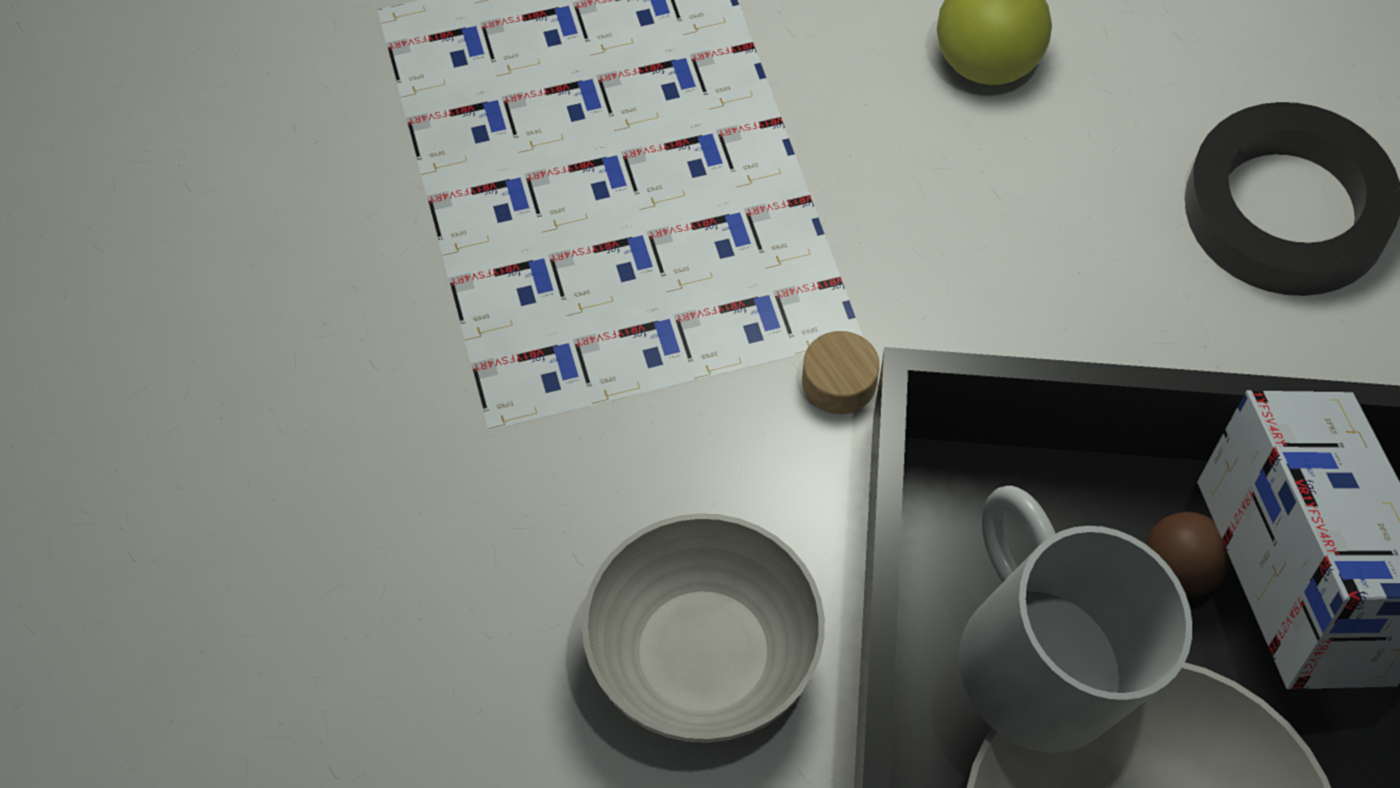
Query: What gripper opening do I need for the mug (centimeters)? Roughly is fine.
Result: 9 cm
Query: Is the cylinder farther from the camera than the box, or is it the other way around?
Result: the cylinder
